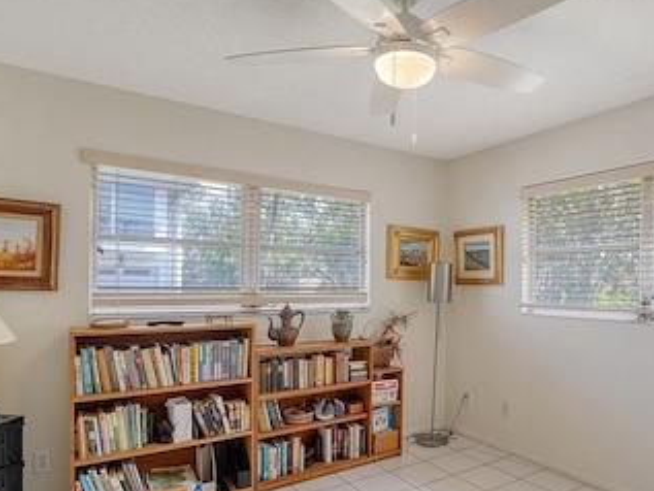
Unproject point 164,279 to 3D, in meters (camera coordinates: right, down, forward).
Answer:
(-0.97, 0.24, 3.31)

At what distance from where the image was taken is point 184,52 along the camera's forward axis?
2.67 metres

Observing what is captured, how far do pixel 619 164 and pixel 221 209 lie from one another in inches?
105

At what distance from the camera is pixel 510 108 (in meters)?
2.92

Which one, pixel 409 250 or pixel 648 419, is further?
pixel 409 250

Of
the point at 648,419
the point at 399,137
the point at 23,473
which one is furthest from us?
the point at 399,137

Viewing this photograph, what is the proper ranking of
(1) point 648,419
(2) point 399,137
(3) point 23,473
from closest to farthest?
1. (1) point 648,419
2. (3) point 23,473
3. (2) point 399,137

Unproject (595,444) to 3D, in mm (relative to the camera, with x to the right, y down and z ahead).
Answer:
(1772, 1314, 2672)

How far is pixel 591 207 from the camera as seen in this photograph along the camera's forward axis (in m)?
2.94

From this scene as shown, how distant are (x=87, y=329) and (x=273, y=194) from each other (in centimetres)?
145

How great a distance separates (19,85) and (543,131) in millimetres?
3179

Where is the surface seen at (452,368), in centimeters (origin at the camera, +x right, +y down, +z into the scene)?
(117, 112, 402)

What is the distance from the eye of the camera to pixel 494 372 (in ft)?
11.7

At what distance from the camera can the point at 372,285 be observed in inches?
153

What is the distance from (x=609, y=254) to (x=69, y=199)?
3.29 m

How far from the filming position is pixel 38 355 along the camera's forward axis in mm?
2962

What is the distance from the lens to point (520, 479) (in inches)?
113

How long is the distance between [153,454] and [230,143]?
80.9 inches

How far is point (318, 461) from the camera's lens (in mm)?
3355

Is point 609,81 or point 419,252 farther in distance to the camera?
point 419,252

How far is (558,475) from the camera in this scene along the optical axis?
9.48ft

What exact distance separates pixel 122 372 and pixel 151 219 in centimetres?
97
